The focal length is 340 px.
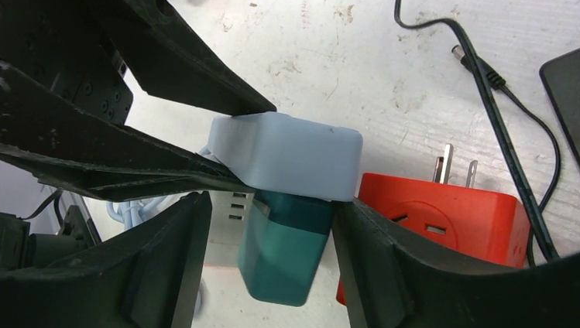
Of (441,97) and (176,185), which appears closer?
(176,185)

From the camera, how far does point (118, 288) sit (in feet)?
0.21

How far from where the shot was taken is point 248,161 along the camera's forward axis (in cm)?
12.2

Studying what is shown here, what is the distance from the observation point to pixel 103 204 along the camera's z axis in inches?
18.30

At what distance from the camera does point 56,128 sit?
9.7 centimetres

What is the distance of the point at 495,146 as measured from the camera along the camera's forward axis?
174mm

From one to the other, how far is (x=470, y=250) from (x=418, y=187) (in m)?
0.03

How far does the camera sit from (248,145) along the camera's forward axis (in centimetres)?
12.5

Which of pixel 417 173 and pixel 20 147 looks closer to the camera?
pixel 20 147

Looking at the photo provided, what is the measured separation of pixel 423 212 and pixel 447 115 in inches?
3.38

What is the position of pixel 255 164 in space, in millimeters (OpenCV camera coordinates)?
(-12, 0, 117)

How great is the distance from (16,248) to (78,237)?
84mm

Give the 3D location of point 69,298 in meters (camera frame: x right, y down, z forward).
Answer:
(-0.032, 0.020, 0.048)

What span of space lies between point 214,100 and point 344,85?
11.0 cm

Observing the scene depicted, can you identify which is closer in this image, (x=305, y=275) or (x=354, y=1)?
(x=305, y=275)

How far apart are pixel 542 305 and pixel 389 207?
0.10m

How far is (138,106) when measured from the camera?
0.46 metres

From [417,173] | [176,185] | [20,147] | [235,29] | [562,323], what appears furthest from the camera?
[235,29]

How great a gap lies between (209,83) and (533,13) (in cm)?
17.1

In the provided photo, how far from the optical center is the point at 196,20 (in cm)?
41.2

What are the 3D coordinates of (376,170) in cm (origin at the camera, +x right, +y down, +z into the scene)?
(5.4, 0.4, 21.3)

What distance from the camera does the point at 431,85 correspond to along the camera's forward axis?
20.3cm

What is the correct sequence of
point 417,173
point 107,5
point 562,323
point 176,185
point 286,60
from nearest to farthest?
point 562,323, point 107,5, point 176,185, point 417,173, point 286,60
